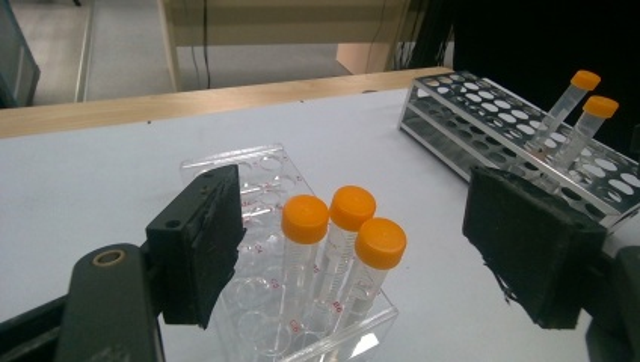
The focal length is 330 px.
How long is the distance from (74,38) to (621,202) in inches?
109.31

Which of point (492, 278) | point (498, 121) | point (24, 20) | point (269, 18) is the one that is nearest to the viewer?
point (492, 278)

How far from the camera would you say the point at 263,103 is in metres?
0.482

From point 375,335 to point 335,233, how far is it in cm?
6.0

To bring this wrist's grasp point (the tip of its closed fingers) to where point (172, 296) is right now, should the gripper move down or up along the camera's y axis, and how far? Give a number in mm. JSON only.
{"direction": "down", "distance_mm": 23}

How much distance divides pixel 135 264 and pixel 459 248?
0.963 ft

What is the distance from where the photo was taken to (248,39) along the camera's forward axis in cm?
149.5

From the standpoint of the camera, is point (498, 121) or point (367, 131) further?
point (367, 131)

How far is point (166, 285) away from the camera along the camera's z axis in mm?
68

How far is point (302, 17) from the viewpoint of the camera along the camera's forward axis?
1516 millimetres

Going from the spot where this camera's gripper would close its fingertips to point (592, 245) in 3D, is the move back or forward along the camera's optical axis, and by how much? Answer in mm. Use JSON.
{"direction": "back", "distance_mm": 46}

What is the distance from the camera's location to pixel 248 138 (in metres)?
0.383

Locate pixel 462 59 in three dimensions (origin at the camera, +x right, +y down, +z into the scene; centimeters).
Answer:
(62.4, -53.3, 142.7)

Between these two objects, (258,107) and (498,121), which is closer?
(498,121)

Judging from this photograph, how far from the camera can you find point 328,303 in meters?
0.167

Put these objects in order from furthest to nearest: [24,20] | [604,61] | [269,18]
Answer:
[24,20], [269,18], [604,61]

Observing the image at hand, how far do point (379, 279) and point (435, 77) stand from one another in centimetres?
33.4

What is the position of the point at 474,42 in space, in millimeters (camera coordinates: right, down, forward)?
(638, -571, 1342)

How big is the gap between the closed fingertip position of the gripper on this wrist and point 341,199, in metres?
0.041

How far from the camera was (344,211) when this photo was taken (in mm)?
149

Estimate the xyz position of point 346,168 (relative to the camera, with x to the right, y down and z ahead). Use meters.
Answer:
(0.030, -0.015, 0.366)

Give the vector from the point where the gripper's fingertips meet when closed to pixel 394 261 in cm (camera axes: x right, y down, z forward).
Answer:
(2.2, 3.2, 2.6)

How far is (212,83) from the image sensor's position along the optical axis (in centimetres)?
186.7

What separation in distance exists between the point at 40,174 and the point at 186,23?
1272 mm

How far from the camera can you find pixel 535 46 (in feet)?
3.598

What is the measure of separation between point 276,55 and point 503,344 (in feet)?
7.710

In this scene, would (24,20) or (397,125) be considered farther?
(24,20)
